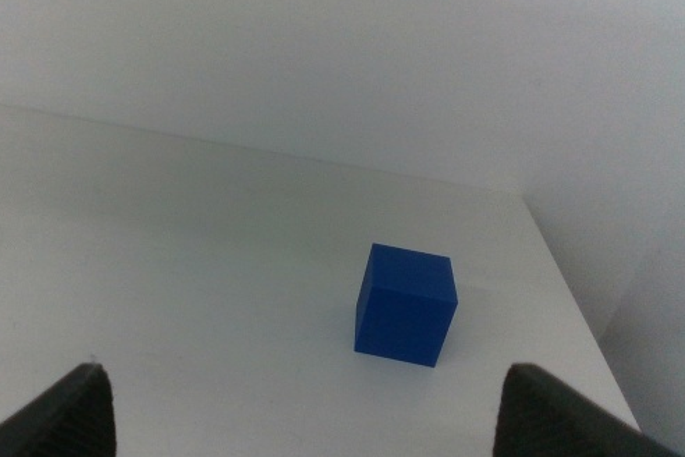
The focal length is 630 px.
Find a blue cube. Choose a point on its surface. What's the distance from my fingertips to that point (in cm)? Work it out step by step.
Where the fingertips would meet: pixel (302, 416), depth ≈ 11.9 cm
Blue cube: pixel (407, 301), depth ≈ 35.7 cm
Ahead = object depth - fingertip depth = 35.7 - 11.9 = 23.8 cm
Right of the fingertips ≈ 7.4 cm
Down from the fingertips ≈ -0.1 cm
Total distance = sqrt(ahead^2 + right^2 + down^2) = sqrt(23.8^2 + 7.4^2 + (-0.1)^2) = 24.9 cm
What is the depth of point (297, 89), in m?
0.595
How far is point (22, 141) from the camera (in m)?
0.572
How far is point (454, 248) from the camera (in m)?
0.517
